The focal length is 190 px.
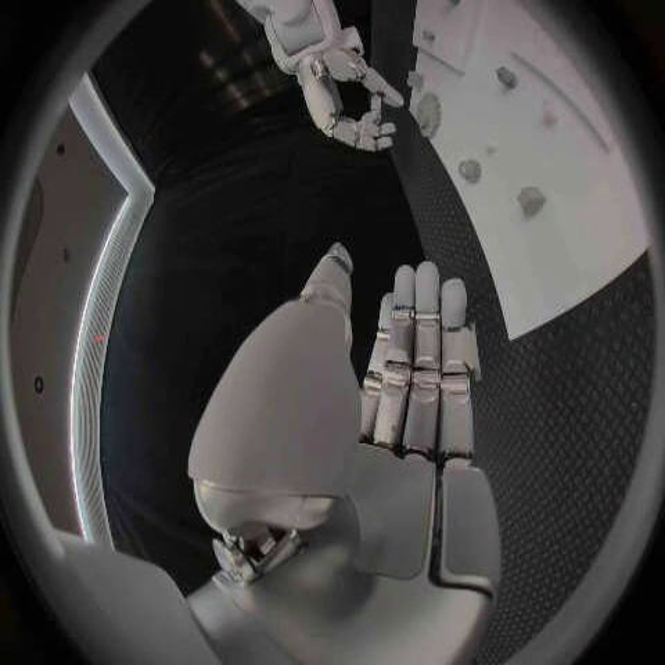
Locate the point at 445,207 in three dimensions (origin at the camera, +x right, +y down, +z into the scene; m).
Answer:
(0.169, -0.156, 0.240)

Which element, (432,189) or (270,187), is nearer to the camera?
(432,189)

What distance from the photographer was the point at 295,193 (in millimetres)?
901

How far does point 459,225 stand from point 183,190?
6.355 feet

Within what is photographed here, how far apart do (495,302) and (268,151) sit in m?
1.593

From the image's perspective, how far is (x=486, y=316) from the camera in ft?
0.600

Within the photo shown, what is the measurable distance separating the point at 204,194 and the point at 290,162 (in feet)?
2.196

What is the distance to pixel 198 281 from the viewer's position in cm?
77.1

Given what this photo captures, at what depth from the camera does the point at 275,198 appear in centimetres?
90.9

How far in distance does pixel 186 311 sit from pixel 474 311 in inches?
40.04

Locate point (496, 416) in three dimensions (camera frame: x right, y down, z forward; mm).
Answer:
(190, 79, 168)

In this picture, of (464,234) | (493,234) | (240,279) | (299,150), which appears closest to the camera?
(493,234)

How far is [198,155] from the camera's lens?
1232 mm

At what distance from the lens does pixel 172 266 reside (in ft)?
2.739

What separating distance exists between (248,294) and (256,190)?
626 mm

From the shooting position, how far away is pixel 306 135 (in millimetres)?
1161

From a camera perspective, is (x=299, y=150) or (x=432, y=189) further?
(x=299, y=150)

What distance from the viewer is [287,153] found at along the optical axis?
3.559 ft

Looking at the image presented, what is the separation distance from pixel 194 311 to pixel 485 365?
38.65 inches

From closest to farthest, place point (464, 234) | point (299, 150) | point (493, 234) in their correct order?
point (493, 234) → point (464, 234) → point (299, 150)

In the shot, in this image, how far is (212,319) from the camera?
0.692m

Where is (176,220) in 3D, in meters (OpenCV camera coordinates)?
(-1.164, -0.658, 1.002)

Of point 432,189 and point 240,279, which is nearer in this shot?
point 432,189
